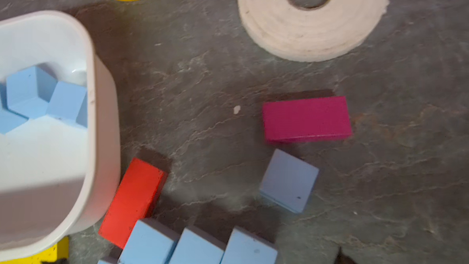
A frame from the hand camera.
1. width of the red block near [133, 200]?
32 mm
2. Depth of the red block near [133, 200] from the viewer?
206 mm
